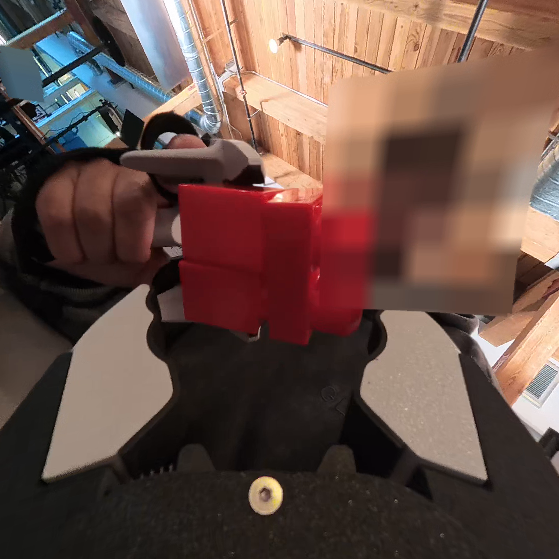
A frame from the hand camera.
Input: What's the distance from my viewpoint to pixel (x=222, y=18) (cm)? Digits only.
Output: 368.0
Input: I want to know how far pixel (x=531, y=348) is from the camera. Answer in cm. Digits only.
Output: 198.9
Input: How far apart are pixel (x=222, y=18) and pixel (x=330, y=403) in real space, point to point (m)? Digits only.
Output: 4.755
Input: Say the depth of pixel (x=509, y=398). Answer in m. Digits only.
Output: 1.846
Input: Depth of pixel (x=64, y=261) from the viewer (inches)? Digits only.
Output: 6.3
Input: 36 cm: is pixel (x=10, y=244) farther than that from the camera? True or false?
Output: false
